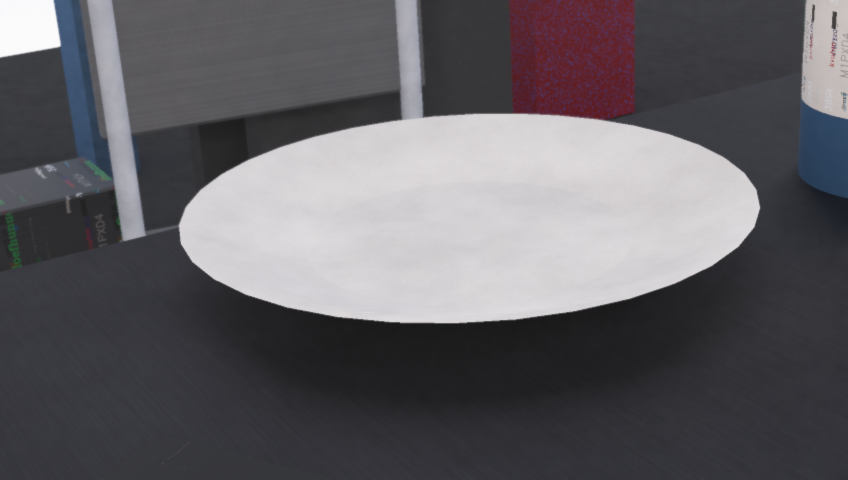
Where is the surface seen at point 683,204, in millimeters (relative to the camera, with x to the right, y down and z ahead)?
(121, -17, 643)

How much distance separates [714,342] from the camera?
1.767 feet

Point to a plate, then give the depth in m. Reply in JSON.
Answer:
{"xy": [469, 218], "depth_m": 0.665}

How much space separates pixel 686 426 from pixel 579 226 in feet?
0.599

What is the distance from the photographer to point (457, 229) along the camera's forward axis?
25.70 inches

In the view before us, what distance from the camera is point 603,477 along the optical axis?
17.85 inches

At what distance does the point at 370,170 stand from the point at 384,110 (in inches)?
45.67

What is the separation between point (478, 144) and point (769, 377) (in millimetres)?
268

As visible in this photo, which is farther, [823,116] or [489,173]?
[489,173]

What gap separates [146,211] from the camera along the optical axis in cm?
312.9

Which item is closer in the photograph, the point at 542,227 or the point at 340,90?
the point at 542,227

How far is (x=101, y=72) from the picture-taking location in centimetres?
162.6

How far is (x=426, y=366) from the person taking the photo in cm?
53.4

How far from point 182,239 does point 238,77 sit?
3.660ft

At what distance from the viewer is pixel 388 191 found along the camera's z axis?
70.6 centimetres

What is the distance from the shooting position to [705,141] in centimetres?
76.4

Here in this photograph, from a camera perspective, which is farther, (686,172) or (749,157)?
(749,157)

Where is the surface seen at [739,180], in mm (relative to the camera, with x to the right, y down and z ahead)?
(146, -28, 639)
